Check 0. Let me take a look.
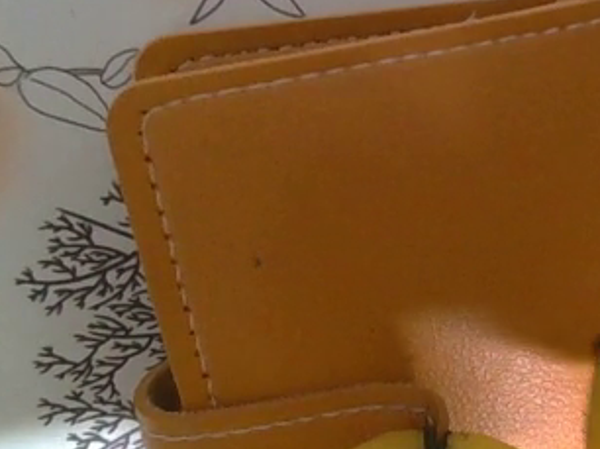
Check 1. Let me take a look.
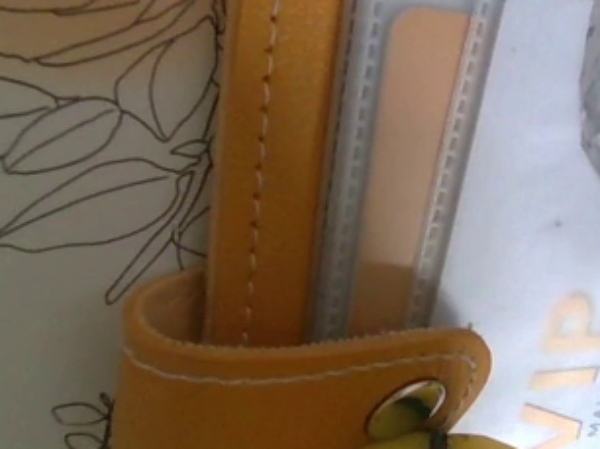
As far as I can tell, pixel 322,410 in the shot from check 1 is 78 millimeters from the camera.
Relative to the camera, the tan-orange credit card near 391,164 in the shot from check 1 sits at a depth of 80 millimeters.
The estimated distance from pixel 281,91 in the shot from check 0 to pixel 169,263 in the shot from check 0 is 23 millimeters.
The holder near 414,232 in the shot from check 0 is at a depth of 90 millimeters.
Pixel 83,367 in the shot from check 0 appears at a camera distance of 108 millimeters.
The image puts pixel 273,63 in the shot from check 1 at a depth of 73 millimeters.
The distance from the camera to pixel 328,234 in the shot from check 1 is 81 millimeters.
